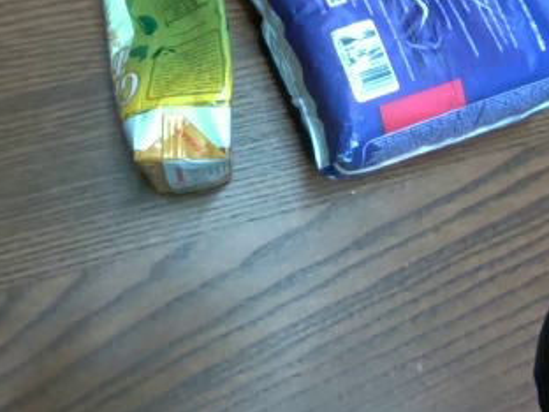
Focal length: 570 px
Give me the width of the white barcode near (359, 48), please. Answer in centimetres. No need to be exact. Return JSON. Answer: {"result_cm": 2}
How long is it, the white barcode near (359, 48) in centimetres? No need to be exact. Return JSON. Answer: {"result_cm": 3}
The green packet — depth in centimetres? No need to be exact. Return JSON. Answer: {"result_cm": 24}
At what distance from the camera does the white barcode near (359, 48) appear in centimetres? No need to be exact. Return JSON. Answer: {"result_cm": 24}
